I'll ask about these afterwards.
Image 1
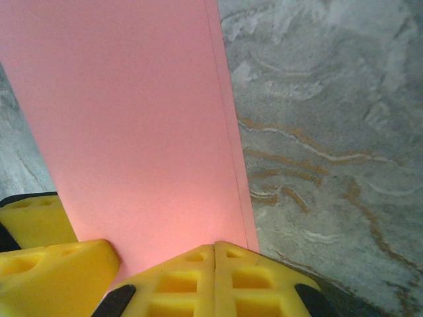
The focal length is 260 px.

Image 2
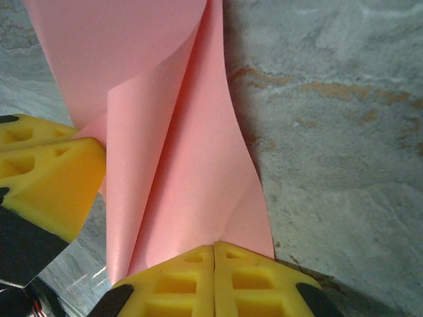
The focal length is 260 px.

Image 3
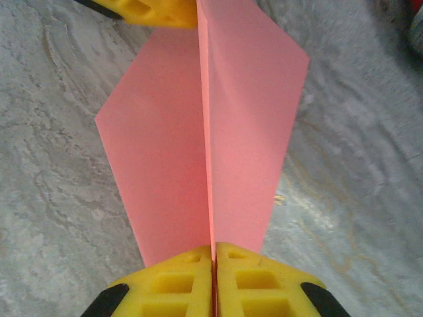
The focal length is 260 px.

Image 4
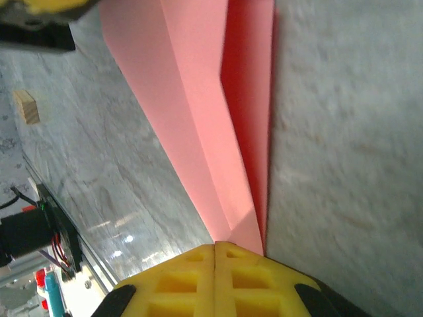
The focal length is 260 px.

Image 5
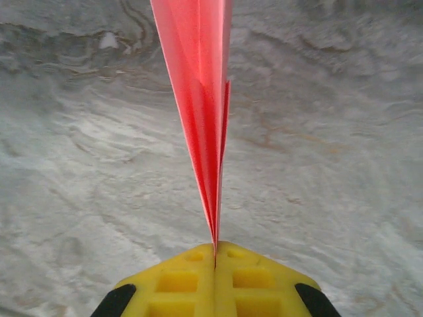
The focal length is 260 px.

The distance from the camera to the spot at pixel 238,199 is 0.22 m.
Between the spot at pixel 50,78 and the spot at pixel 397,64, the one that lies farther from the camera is the spot at pixel 50,78.
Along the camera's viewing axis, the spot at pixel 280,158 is 0.21 m out.
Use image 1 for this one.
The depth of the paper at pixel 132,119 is 0.09 m.
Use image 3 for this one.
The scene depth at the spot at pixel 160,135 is 0.13 m.
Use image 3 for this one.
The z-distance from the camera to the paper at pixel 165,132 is 0.13 m.
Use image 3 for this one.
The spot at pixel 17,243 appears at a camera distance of 0.10 m.
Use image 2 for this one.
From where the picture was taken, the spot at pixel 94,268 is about 0.19 m away.
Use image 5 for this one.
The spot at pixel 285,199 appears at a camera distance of 0.21 m.
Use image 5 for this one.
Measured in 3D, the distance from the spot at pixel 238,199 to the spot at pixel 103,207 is 0.14 m.
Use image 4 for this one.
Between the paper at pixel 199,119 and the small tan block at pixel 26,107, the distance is 0.32 m.
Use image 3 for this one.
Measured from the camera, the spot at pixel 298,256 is 0.12 m away.
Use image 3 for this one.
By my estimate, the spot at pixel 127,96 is 0.13 m from the camera.
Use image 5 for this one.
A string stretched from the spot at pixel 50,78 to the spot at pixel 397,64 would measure 0.33 m.
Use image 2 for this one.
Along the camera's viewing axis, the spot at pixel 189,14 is 0.06 m out.
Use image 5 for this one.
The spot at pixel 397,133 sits 0.19 m from the camera.
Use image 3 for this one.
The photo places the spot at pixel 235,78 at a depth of 0.15 m.
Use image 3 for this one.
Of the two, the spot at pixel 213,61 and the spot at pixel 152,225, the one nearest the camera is the spot at pixel 152,225.
